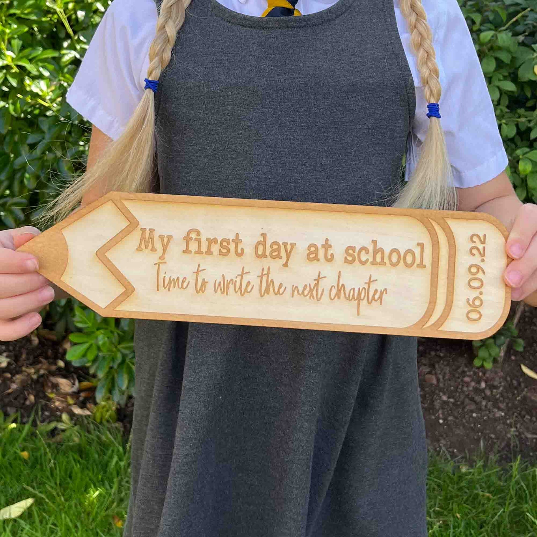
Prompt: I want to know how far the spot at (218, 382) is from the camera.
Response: Approx. 600 mm

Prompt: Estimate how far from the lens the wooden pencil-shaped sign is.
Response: Approx. 552 mm

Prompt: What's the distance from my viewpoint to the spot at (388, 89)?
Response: Approx. 589 mm

